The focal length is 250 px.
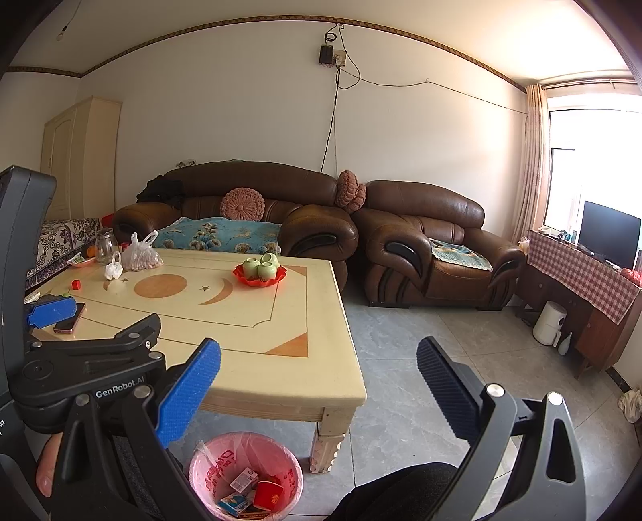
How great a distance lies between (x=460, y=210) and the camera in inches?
81.91

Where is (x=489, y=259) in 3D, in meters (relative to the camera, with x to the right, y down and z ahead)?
(1.431, -0.087, 1.693)

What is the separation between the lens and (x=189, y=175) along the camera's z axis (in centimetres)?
192.5

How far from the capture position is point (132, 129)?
6.212ft

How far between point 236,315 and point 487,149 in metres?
3.00

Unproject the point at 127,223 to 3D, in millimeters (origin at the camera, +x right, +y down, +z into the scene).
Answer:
(-1437, -352, 1432)

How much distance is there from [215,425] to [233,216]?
4.938 ft

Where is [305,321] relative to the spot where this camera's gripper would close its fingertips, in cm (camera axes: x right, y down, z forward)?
(-3.4, 10.5, 54.6)

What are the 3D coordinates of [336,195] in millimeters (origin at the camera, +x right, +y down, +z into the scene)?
(157, -646, 2065)

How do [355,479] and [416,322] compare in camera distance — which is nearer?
[355,479]

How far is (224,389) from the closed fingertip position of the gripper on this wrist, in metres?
0.39

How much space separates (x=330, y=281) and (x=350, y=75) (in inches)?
85.66

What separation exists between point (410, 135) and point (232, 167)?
1.74 m

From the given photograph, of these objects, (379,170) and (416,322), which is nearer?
(416,322)

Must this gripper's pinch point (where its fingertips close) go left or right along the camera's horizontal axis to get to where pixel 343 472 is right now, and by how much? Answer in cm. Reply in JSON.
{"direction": "right", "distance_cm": 8.5}

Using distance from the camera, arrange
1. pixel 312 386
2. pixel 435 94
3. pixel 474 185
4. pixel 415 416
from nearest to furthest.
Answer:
pixel 312 386 → pixel 415 416 → pixel 435 94 → pixel 474 185

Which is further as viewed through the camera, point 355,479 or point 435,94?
point 435,94

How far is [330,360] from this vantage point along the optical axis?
0.53 meters

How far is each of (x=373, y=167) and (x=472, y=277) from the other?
1.35m

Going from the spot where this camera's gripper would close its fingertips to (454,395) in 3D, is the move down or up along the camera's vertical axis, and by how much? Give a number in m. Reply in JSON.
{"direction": "down", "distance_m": 0.020}

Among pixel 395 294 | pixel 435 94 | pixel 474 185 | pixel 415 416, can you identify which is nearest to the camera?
pixel 415 416

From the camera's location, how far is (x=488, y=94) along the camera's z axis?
5.978 feet

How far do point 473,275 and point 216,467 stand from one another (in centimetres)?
186.9

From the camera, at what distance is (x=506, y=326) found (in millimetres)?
1554

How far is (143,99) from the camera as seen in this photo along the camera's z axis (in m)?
1.77

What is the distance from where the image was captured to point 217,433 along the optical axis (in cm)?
70.5

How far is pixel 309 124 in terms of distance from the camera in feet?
6.68
